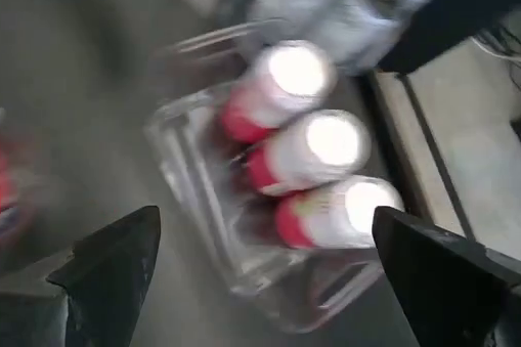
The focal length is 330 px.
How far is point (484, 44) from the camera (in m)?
2.26
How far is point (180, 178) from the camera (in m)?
0.35
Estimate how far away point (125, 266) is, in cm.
8.0
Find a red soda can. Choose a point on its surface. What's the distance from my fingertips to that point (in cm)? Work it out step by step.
Where the fingertips would meet: at (266, 220), depth: about 10.9 cm
Red soda can: at (317, 150), depth: about 27.5 cm
Forward = object depth - fingertip depth = 27.5 - 10.9 = 16.6 cm
Right of the fingertips: about 5.9 cm
Down from the fingertips: about -2.9 cm
Distance = sqrt(forward^2 + right^2 + down^2) = sqrt(16.6^2 + 5.9^2 + (-2.9)^2) = 17.9 cm
